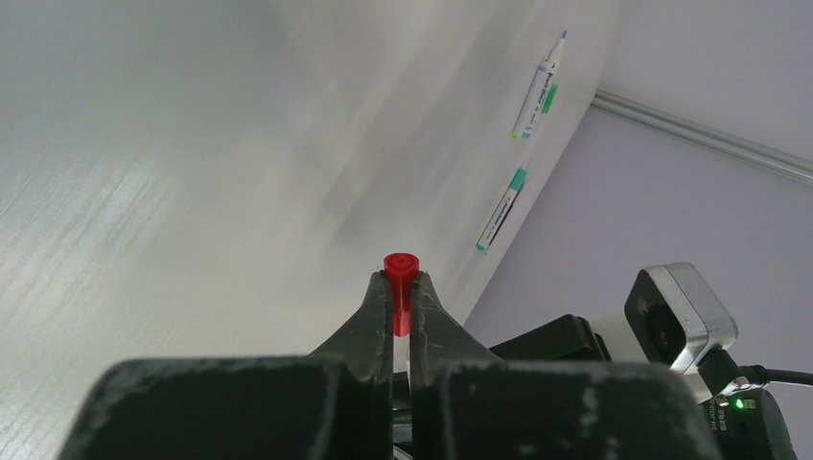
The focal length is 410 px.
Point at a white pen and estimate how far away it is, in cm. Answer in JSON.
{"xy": [545, 71], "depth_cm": 41.2}
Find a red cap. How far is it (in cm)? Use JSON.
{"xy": [402, 263], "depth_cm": 13.6}
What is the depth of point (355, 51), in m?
0.171
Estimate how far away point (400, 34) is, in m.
0.191
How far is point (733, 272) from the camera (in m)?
0.739
